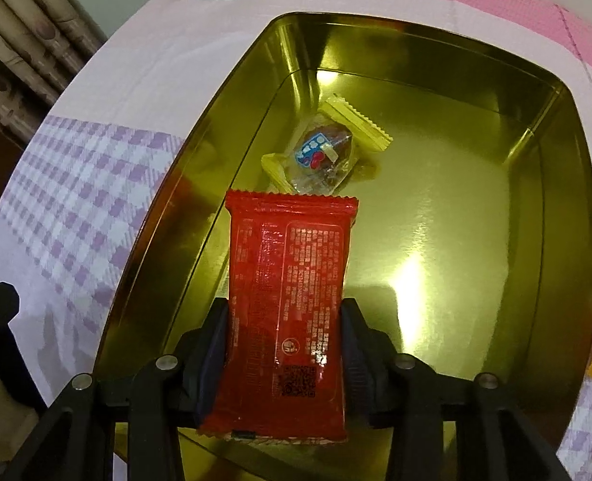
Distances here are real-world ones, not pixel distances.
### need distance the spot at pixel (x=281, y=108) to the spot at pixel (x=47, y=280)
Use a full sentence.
The estimated distance from the spot at pixel (x=47, y=280) to the spot at pixel (x=281, y=108) is 21.4 cm.

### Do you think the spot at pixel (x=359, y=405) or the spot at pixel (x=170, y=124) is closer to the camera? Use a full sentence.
Between the spot at pixel (x=359, y=405) and the spot at pixel (x=170, y=124), the lens is nearest to the spot at pixel (x=359, y=405).

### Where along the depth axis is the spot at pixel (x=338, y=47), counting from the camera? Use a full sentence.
The picture puts the spot at pixel (x=338, y=47) at a depth of 14.7 cm.

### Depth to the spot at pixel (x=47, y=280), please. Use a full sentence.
The spot at pixel (x=47, y=280) is at a depth of 16.7 cm.

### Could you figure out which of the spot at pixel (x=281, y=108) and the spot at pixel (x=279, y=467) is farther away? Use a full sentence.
When the spot at pixel (x=281, y=108) and the spot at pixel (x=279, y=467) are compared by camera distance, the farther is the spot at pixel (x=281, y=108).

